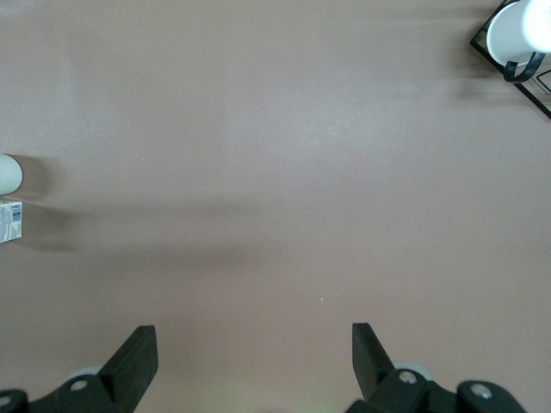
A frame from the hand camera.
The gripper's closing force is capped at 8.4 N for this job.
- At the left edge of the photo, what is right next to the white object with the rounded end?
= A white box with blue printing
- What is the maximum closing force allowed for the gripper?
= 8.4 N
- what's the real distance the point at (9, 175) to the spot at (39, 385)
In millimetres, please. Roughly is fine. Just the number.
= 443
- Could you estimate how far the point at (9, 175) is from the camera, in millimetres? Roughly is fine. Just the number.
= 604
- Report the depth value at the point at (10, 220). In millimetres, please. Roughly is fine. Just the number.
= 622
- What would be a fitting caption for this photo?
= A robot gripper's view of a mostly empty, shiny surface with a few items at the edges.
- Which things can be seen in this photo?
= Two black gripper fingers, a white rounded object and a printed box on the left, and a white cylindrical object with a black frame at the top right.
- I'd like to know the distance between the point at (10, 220) and the spot at (146, 40). In millimetres, please. Roughly is fine. Just the number.
= 423
